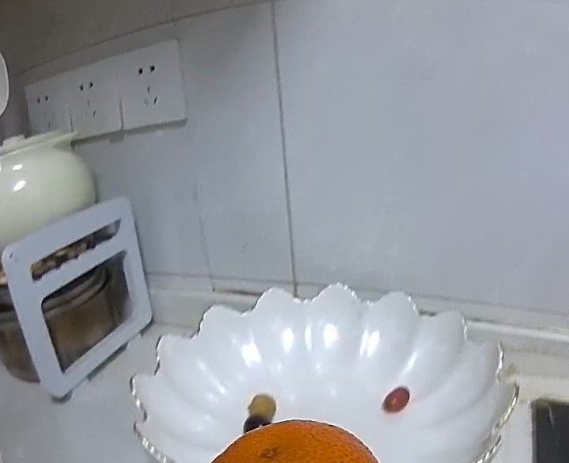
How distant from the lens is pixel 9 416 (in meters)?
0.422

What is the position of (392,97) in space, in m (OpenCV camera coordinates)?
(0.096, -0.124, 0.426)

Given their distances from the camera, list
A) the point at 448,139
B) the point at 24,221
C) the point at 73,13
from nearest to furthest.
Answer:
the point at 448,139
the point at 24,221
the point at 73,13

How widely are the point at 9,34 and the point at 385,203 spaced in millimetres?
556

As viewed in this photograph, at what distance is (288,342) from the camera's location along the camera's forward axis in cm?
45.2

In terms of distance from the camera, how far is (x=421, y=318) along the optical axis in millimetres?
432

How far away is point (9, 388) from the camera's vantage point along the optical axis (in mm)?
478

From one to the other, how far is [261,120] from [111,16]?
0.229 metres

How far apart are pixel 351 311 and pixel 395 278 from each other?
0.057 m

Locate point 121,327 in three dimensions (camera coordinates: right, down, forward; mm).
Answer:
(-190, 105, 537)

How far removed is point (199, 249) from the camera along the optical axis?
0.560 m

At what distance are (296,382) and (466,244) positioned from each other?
20.5cm

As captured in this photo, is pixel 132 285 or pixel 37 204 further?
pixel 132 285

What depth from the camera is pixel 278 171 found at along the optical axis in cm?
49.2

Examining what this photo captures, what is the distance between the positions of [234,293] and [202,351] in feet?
0.479

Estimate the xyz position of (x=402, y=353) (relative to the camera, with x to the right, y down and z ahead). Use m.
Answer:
(0.108, 0.108, 0.427)

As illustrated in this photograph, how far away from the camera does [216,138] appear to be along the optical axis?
50.7cm

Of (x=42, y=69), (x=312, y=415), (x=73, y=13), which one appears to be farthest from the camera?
(x=42, y=69)

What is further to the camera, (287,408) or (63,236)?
(63,236)

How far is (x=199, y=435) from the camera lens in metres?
0.352

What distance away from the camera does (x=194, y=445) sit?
1.108 feet

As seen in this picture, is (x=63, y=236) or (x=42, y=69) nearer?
(x=63, y=236)

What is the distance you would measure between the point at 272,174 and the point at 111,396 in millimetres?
276
